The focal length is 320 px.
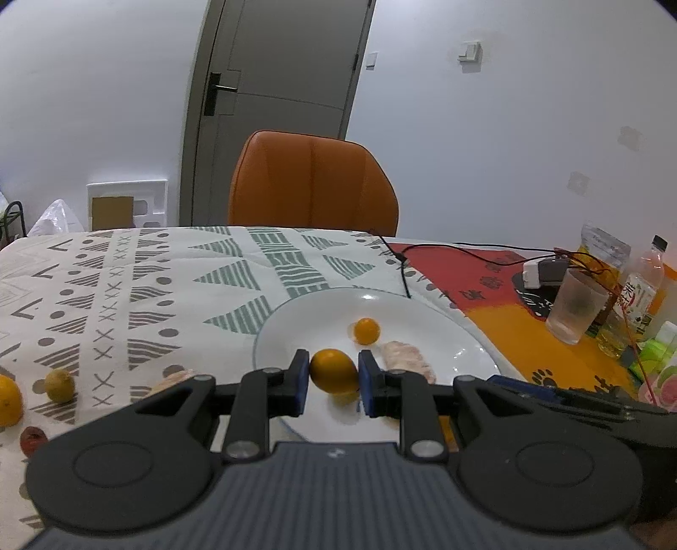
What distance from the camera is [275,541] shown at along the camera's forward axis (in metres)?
0.036

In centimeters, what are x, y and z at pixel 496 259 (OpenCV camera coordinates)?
(38.0, -5.4, 67.4)

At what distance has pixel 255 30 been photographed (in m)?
1.183

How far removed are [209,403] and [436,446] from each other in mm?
64

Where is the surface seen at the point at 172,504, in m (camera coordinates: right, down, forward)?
(-0.029, 0.039, 0.039)

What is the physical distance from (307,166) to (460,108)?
2.085 feet

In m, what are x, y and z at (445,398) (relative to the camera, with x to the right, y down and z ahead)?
(0.036, 0.038, 0.094)

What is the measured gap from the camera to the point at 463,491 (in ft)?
0.150

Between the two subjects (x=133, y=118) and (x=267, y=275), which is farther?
(x=133, y=118)

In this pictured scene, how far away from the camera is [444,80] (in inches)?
39.00

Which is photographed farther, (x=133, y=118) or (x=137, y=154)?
(x=137, y=154)

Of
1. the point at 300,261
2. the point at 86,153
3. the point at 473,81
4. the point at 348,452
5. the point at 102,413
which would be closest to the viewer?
the point at 348,452

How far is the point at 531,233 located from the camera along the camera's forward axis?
776mm

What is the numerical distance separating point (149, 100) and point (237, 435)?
169.7cm

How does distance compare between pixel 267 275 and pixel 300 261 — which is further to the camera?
pixel 300 261

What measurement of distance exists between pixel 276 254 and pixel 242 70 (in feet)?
4.580

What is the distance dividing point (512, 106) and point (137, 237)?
3.399ft

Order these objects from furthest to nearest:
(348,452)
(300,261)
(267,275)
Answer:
(300,261), (267,275), (348,452)

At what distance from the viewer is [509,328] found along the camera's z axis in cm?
40.4

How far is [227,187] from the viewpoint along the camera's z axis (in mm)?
1576

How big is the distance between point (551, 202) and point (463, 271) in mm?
434

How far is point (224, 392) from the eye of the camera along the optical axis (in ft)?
0.302

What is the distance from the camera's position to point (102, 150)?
116.4 centimetres
